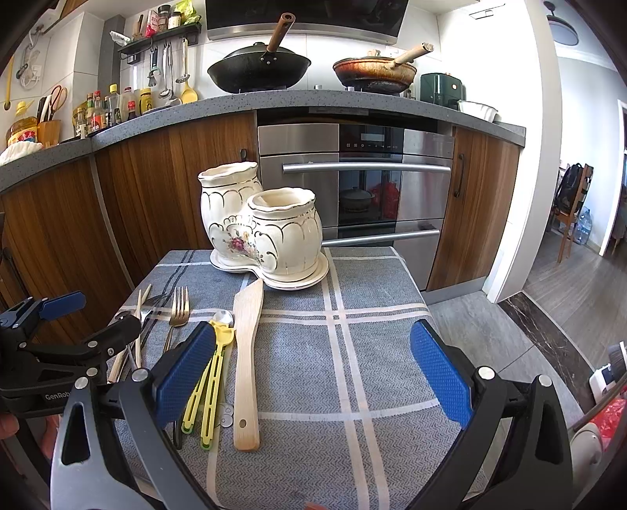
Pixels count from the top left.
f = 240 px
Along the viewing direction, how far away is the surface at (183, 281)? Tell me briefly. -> Close to 33 cm.
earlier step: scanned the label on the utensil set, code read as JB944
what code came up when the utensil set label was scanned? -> JB944
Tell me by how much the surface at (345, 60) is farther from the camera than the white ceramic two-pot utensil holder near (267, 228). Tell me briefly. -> About 36 cm further away.
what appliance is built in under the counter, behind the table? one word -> oven
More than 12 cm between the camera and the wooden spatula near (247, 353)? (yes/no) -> Yes
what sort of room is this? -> a kitchen
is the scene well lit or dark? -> well lit
